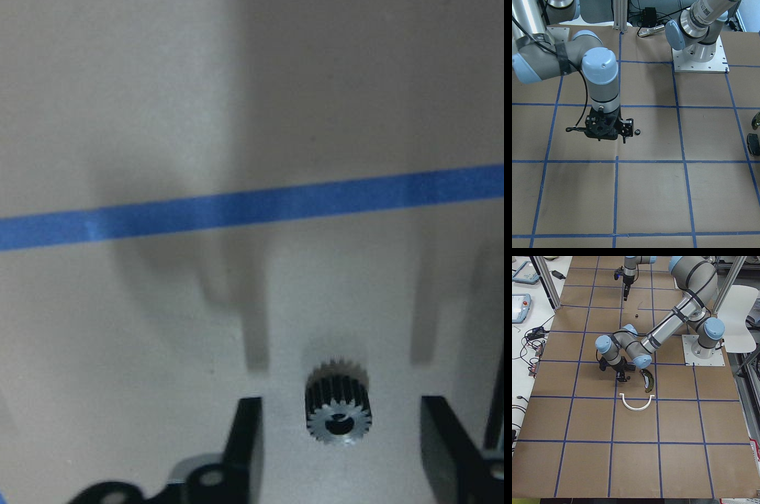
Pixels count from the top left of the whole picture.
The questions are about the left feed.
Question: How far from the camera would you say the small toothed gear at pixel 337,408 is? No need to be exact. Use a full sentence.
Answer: From the lens, the small toothed gear at pixel 337,408 is about 6 inches away.

